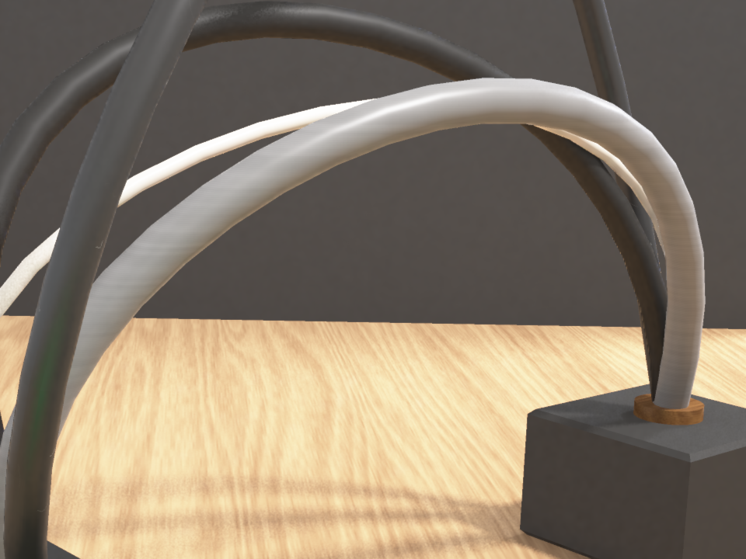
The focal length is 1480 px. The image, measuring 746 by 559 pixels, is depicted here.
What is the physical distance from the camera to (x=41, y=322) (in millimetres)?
313

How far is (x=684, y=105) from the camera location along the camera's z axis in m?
0.911

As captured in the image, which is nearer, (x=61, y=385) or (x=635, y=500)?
(x=61, y=385)

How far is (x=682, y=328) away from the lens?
19.90 inches

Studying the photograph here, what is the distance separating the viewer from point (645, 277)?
1.678ft

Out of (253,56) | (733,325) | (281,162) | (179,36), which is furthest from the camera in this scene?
(733,325)

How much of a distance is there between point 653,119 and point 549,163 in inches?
2.73

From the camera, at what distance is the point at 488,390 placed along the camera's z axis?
75.6 centimetres

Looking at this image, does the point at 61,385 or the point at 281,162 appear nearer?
the point at 61,385

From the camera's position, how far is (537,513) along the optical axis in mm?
540

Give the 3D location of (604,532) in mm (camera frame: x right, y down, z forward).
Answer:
(81, 88, 517)

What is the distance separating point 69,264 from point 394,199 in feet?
1.958

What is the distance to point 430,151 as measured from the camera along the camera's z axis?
2.943 ft

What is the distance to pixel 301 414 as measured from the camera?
695 millimetres

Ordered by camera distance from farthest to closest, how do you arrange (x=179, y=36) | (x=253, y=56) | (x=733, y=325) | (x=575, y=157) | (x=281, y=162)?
(x=733, y=325) > (x=253, y=56) > (x=575, y=157) > (x=281, y=162) > (x=179, y=36)

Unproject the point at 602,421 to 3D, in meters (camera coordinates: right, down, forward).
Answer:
(0.082, 0.050, 0.526)

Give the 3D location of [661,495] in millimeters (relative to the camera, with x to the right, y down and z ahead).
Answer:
(97, 73, 498)

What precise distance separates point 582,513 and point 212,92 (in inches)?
17.11

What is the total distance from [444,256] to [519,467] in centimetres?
29.7

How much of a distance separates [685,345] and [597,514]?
0.067 meters

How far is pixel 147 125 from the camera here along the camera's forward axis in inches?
12.40

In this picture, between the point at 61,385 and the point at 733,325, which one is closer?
the point at 61,385

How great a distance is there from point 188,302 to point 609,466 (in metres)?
0.432
